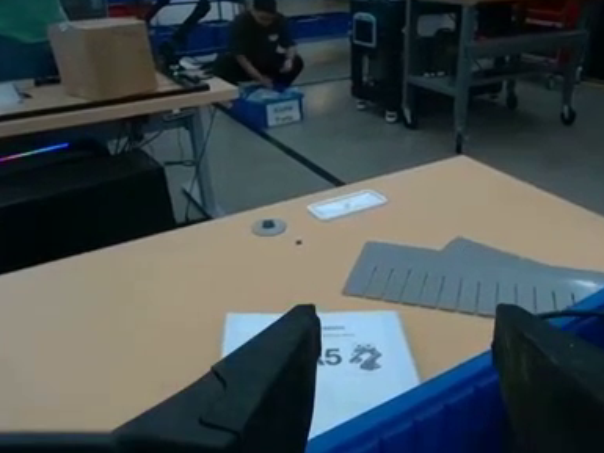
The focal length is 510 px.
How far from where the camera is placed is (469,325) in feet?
2.561

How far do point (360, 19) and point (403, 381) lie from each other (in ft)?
13.398

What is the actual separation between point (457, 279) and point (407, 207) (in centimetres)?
29.8

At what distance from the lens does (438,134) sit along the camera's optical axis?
3688 mm

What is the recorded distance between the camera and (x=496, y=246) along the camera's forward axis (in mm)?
978

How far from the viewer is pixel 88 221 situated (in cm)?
177.8

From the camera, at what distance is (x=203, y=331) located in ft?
2.661

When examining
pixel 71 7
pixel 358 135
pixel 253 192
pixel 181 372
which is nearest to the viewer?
pixel 181 372

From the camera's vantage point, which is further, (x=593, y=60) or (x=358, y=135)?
(x=593, y=60)

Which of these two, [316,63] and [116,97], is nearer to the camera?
[116,97]

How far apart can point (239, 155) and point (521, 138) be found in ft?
6.473

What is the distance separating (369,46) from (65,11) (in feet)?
7.905

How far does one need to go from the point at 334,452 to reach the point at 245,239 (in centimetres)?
73.7

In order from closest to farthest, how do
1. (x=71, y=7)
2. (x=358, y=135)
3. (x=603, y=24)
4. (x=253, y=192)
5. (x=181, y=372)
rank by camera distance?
(x=181, y=372)
(x=71, y=7)
(x=253, y=192)
(x=358, y=135)
(x=603, y=24)

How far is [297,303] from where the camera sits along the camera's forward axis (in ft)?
2.828

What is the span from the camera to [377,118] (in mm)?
4065

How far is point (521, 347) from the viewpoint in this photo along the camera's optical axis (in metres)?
0.087

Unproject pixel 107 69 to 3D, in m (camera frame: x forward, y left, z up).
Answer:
(2.061, 0.736, 0.601)

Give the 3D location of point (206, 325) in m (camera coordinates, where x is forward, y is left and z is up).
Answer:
(0.827, 0.149, -0.157)

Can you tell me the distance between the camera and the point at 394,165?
3.219 meters

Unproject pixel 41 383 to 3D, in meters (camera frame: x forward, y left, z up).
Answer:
(0.737, 0.355, -0.217)

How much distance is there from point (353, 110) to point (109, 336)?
12.302 ft

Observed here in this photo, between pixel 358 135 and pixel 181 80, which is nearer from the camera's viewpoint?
pixel 181 80
